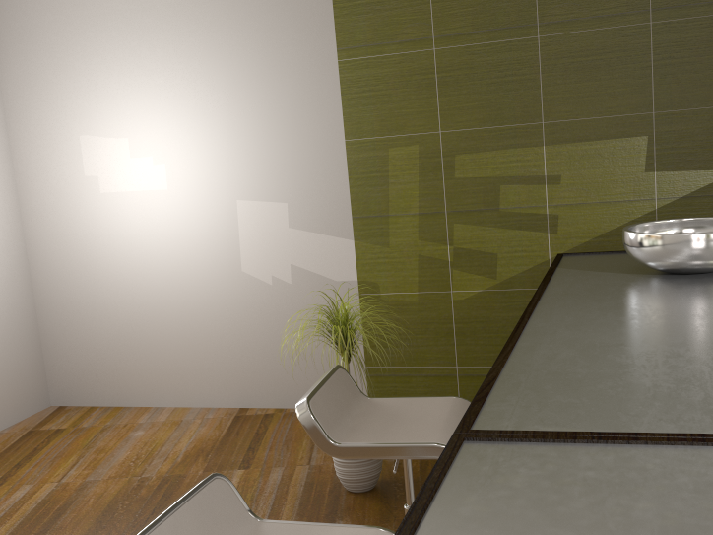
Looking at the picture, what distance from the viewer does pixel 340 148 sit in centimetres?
471

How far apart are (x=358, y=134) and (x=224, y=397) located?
1759 mm

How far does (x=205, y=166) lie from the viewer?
4964 mm

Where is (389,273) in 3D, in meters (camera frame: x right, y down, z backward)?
(0.18, 0.03, -4.73)

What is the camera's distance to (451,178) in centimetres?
455

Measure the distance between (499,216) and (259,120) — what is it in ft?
4.64

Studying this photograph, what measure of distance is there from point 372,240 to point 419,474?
138 cm

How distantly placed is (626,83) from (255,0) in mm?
1977

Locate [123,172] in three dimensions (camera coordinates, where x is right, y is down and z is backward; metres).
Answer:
(-1.36, -0.55, -5.13)

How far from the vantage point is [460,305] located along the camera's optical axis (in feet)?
15.2

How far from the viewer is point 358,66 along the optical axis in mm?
4601

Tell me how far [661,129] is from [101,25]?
3102mm

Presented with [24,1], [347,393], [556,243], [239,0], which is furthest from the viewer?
[24,1]

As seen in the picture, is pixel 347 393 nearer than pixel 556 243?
Yes

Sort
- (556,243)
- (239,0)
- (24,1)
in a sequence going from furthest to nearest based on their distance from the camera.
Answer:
(24,1) → (239,0) → (556,243)

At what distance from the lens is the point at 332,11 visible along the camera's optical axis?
460cm

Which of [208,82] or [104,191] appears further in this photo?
[104,191]

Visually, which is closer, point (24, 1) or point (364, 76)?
point (364, 76)

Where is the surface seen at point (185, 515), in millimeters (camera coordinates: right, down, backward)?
(-322, 468, -1632)

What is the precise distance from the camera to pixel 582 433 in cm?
102

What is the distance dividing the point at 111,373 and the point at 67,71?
1.83m

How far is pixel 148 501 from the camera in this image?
3853 mm

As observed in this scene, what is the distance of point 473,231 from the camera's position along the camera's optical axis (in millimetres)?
4561
